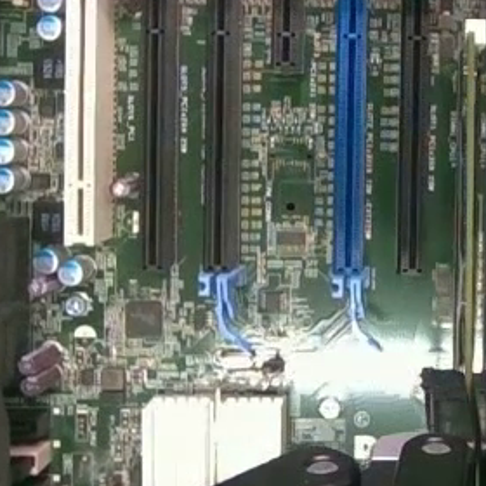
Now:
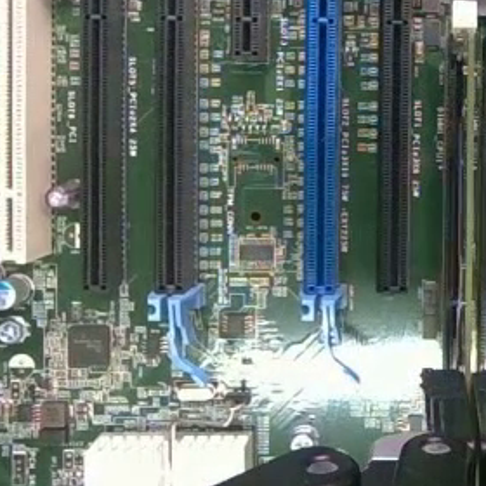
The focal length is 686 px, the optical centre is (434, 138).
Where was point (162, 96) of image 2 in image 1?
[211, 100]
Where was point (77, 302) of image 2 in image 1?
[133, 281]
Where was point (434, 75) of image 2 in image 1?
[448, 84]
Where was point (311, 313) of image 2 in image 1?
[340, 291]
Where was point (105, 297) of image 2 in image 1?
[159, 276]
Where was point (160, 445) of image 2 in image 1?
[206, 406]
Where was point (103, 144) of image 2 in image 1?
[159, 143]
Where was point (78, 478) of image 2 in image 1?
[134, 434]
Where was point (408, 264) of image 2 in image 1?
[424, 250]
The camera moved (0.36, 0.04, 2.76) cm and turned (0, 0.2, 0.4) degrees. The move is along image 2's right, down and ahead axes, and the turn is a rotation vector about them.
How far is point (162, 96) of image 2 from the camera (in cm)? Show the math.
Match in image 1: (211, 100)
Lens distortion: small
Without the rotation = (211, 100) rotated by (0, -0.2, -0.4) degrees = (208, 102)
Parallax in x = 208 - 162 = 46 px
Pixels from centre = 208 - 434 = -226 px
Depth = (focal length · move right - pixels from centre · move ahead) / parallax = (686 · 0.36 - (-226) · 2.76) / 46 = (246.96 - (-623.76)) / 46 = 870.72 / 46 = 18.9 cm
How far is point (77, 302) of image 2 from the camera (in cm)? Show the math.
Match in image 1: (133, 281)
Lens distortion: small
Without the rotation = (133, 281) rotated by (0, -0.2, -0.4) degrees = (131, 283)
Parallax in x = 131 - 77 = 54 px
Pixels from centre = 131 - 434 = -303 px
Depth = (focal length · move right - pixels from centre · move ahead) / parallax = (686 · 0.36 - (-303) · 2.76) / 54 = (246.96 - (-836.28)) / 54 = 1083.24 / 54 = 20.1 cm
